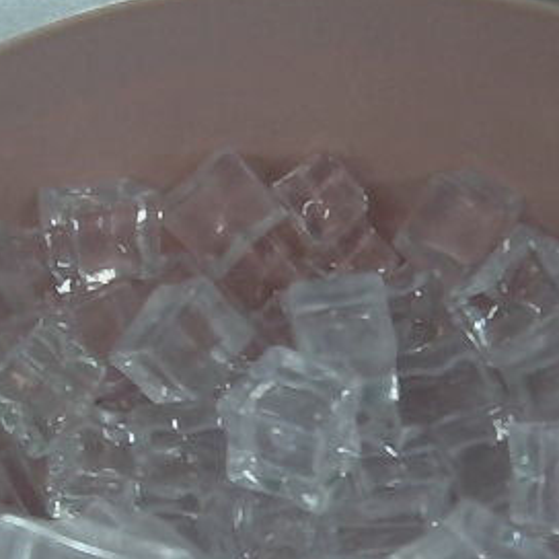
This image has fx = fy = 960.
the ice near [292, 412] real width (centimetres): 3.0
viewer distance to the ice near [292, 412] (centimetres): 19.1
